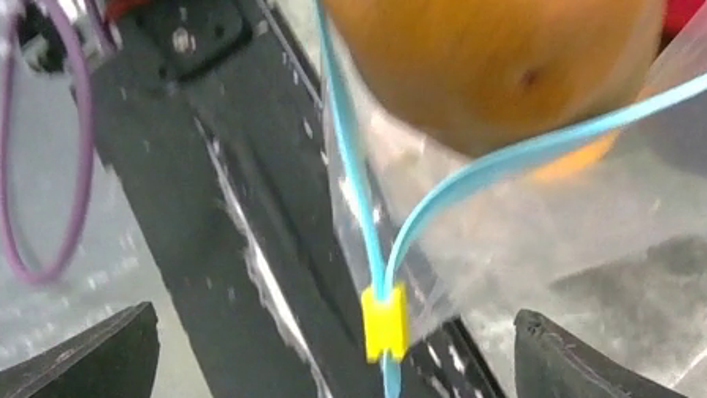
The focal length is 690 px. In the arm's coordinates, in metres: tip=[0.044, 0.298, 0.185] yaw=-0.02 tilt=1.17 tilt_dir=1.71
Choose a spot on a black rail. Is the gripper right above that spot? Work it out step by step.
Black rail: at (310, 335)
Going straight down, the gripper lands at: (481, 376)
Offset right in the image ≈ -0.080 m
Offset up in the image ≈ 0.020 m
Image right, in the arm's axes = (cos(yaw), sin(yaw)) = (cos(-0.02), sin(-0.02)) = (1.000, -0.020)
Image up, in the arm's axes = (-sin(yaw), cos(yaw)) = (0.020, 1.000)
Move = offset right × image right + offset up × image up = -0.080 × (1.000, -0.020) + 0.020 × (0.020, 1.000) = (-0.080, 0.022) m
New position = tip + move = (0.044, 0.298) + (-0.080, 0.022) = (-0.036, 0.320) m
Distance to move = √((-0.080)² + 0.022²) = 0.083 m
Lined up (within 0.02 m)? 0.083 ≥ 0.02, so no
